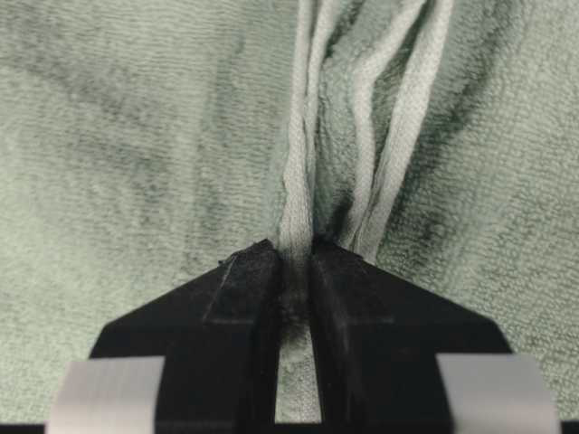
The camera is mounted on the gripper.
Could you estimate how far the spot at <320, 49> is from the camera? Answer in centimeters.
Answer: 14.7 cm
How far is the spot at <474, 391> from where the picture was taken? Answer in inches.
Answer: 2.9 in
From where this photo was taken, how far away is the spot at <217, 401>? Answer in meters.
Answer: 0.076 m
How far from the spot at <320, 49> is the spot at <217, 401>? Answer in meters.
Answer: 0.099 m
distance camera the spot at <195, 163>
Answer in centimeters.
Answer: 17.3 cm
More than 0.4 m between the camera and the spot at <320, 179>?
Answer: nope
